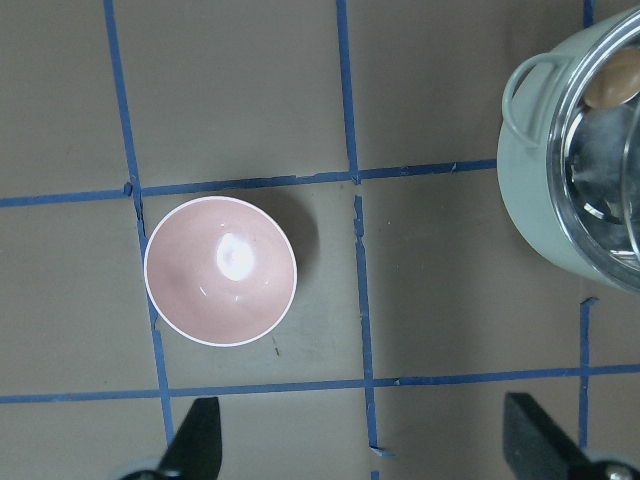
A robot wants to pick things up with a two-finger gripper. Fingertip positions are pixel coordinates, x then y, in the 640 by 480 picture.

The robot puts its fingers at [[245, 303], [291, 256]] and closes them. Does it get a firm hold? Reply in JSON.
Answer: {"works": false, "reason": "too_narrow"}

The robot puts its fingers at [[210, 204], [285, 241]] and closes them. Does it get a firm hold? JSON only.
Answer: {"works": false, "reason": "too_narrow"}

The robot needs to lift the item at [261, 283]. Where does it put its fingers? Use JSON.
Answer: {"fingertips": [[175, 202], [231, 263]]}

